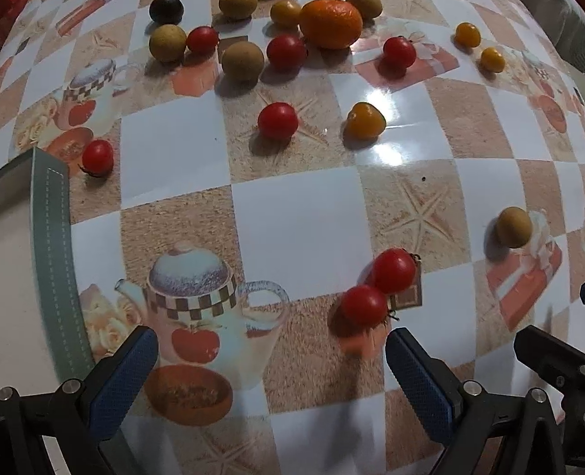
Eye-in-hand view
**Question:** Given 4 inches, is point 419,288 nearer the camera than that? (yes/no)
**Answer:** no

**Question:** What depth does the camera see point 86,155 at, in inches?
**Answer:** 4.6

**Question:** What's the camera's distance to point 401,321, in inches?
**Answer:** 5.3

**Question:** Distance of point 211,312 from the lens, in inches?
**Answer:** 5.1

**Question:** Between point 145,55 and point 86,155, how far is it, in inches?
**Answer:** 3.4

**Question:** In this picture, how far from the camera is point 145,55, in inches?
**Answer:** 5.6

